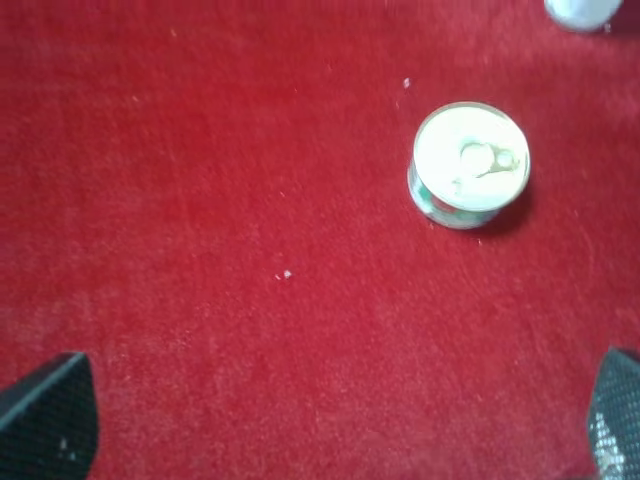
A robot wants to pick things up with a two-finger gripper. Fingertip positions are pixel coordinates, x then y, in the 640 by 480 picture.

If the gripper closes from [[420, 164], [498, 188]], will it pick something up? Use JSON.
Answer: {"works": false, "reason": "too_narrow"}

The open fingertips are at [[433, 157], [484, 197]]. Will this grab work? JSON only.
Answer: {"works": false, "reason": "too_narrow"}

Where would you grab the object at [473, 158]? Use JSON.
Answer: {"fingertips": [[395, 141], [524, 214]]}

